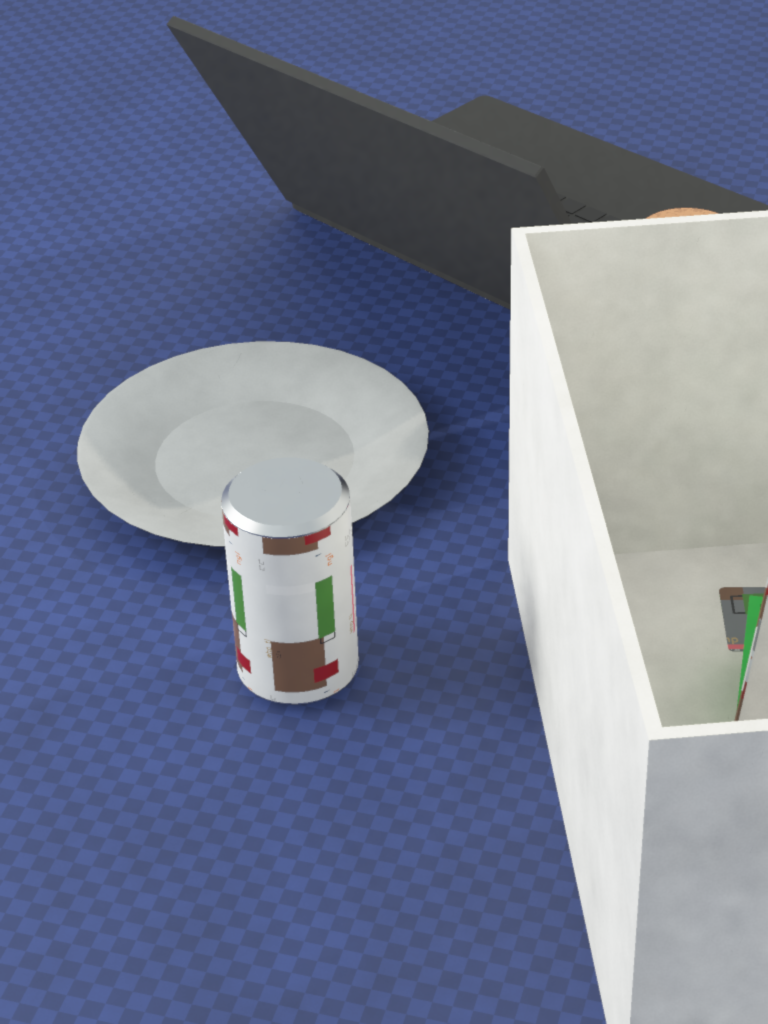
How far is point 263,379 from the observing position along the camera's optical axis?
4.380 feet

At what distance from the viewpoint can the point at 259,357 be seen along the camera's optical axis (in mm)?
1345

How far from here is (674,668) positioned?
3.655ft

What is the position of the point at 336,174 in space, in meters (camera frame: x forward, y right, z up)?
(1.406, -0.032, 0.230)

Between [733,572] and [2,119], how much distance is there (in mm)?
784

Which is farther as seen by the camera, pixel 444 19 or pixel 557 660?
pixel 444 19

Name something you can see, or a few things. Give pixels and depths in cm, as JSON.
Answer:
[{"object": "can", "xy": [291, 579], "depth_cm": 104.6}, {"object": "laptop", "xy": [431, 167], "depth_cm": 128.0}]

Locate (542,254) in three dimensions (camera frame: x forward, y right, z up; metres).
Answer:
(1.067, 0.082, 0.133)

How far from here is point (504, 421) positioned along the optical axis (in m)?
1.31

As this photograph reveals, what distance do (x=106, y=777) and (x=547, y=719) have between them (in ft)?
0.76

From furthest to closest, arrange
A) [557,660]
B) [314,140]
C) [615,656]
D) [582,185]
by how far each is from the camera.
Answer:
1. [582,185]
2. [314,140]
3. [557,660]
4. [615,656]

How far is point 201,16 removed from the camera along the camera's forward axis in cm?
180.7

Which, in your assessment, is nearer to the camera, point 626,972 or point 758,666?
point 626,972

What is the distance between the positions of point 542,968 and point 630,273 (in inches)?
14.25

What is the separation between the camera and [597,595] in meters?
0.86

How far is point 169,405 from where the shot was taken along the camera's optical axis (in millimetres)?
1316

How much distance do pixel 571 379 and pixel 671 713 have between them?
0.19 meters

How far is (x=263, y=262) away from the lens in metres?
1.47
